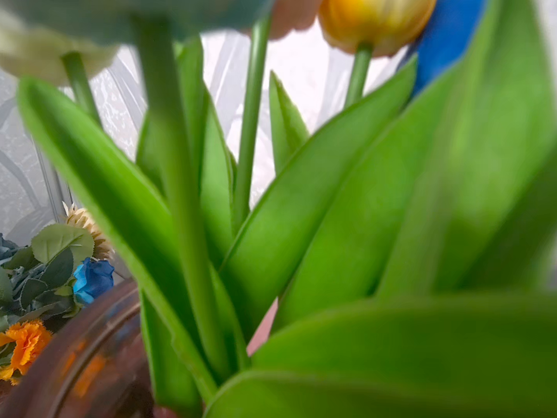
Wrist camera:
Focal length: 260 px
Can you tell how far the spot at [69, 282] is from the camera?
~303 mm.
Do you think the spot at [121, 160] or the spot at [334, 99] is closer to the camera?
The spot at [121, 160].
distance from camera to the spot at [18, 264]?
~302 mm.
depth of the spot at [134, 387]
~73 mm.
Which one's further back, the spot at [147, 368] or the spot at [49, 273]?
The spot at [49, 273].
Tell me the distance between the spot at [334, 99] and the spot at [121, 160].
~169 mm.
Distance of the spot at [134, 387] relative to the spot at [69, 282]?
~321 mm.
